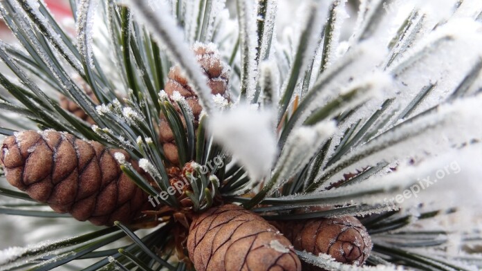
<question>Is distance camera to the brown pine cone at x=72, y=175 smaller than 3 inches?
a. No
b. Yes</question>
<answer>a</answer>
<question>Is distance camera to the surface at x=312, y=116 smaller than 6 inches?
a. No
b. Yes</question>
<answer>b</answer>
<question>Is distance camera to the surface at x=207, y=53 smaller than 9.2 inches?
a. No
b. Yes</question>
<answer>b</answer>
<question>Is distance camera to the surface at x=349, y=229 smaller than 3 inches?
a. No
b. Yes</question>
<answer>a</answer>
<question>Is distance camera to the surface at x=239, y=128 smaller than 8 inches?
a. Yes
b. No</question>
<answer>a</answer>
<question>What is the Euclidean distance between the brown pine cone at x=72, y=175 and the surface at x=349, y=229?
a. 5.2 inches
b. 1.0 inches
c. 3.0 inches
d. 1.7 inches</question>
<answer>c</answer>
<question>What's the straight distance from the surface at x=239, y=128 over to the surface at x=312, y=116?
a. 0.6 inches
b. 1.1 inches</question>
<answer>b</answer>
